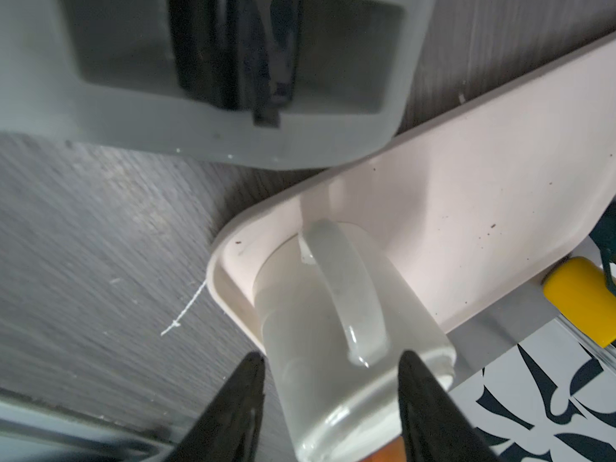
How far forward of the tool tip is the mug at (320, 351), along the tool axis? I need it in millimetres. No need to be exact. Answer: approximately 13 mm
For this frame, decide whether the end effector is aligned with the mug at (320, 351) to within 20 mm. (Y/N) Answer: Y
